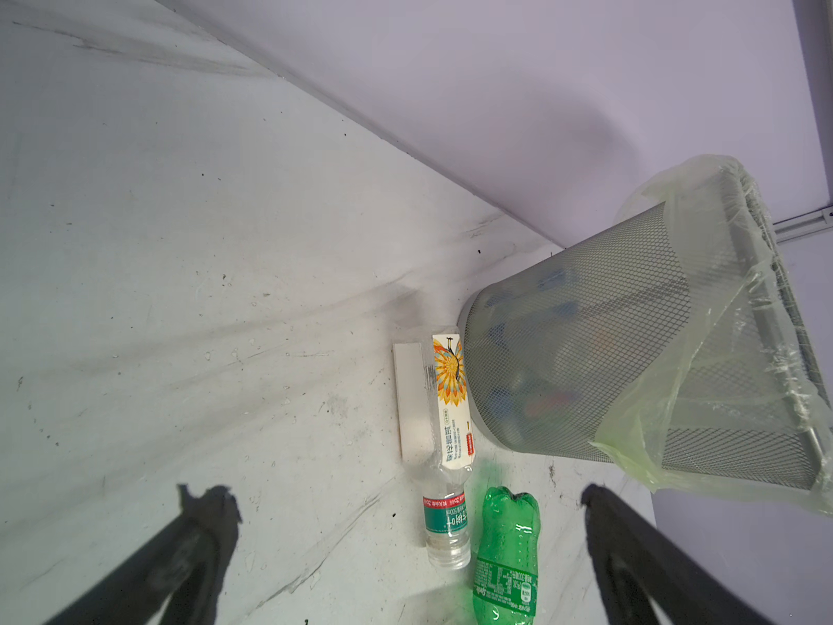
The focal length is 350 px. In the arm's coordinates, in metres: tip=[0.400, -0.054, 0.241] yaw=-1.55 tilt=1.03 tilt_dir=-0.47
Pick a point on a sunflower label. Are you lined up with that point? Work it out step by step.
Sunflower label: at (455, 437)
Going straight down, the gripper lands at: (225, 477)
Gap right in the picture ≈ 0.174 m
Gap up in the picture ≈ 0.028 m
Picture right, in the arm's axes = (cos(yaw), sin(yaw)) = (cos(-1.55), sin(-1.55)) = (0.021, -1.000)
Picture up, in the arm's axes = (-sin(yaw), cos(yaw)) = (1.000, 0.021)
Move = gap right × picture right + gap up × picture up = 0.174 × (0.021, -1.000) + 0.028 × (1.000, 0.021) = (0.032, -0.173) m
New position = tip + move = (0.400, -0.054) + (0.032, -0.173) = (0.432, -0.227) m
Distance to move = √(0.032² + (-0.173)²) = 0.176 m
Lined up (within 0.02 m)? 0.176 ≥ 0.02, so no
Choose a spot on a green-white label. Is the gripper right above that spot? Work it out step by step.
Green-white label: at (503, 584)
Going straight down, the gripper lands at: (225, 477)
Gap right in the picture ≈ 0.253 m
Gap up in the picture ≈ -0.093 m
Picture right, in the arm's axes = (cos(yaw), sin(yaw)) = (cos(-1.55), sin(-1.55)) = (0.021, -1.000)
Picture up, in the arm's axes = (-sin(yaw), cos(yaw)) = (1.000, 0.021)
Move = gap right × picture right + gap up × picture up = 0.253 × (0.021, -1.000) + (-0.093) × (1.000, 0.021) = (-0.088, -0.255) m
New position = tip + move = (0.400, -0.054) + (-0.088, -0.255) = (0.312, -0.309) m
Distance to move = √((-0.088)² + (-0.255)²) = 0.270 m
Lined up (within 0.02 m)? 0.270 ≥ 0.02, so no
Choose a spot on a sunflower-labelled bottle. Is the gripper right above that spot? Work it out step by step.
Sunflower-labelled bottle: at (430, 383)
Going straight down, the gripper lands at: (225, 477)
Gap right in the picture ≈ 0.151 m
Gap up in the picture ≈ 0.073 m
Picture right, in the arm's axes = (cos(yaw), sin(yaw)) = (cos(-1.55), sin(-1.55)) = (0.021, -1.000)
Picture up, in the arm's axes = (-sin(yaw), cos(yaw)) = (1.000, 0.021)
Move = gap right × picture right + gap up × picture up = 0.151 × (0.021, -1.000) + 0.073 × (1.000, 0.021) = (0.076, -0.149) m
New position = tip + move = (0.400, -0.054) + (0.076, -0.149) = (0.476, -0.203) m
Distance to move = √(0.076² + (-0.149)²) = 0.167 m
Lined up (within 0.02 m)? 0.167 ≥ 0.02, so no
